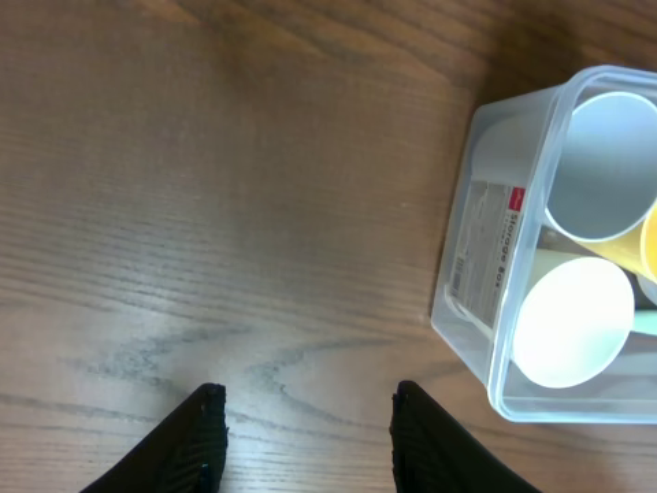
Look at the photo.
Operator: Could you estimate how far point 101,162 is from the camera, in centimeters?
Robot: 25.3 centimeters
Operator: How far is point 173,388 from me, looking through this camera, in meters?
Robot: 0.296 meters
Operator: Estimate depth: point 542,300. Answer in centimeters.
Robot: 24.7 centimeters
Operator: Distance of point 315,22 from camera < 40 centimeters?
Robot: yes
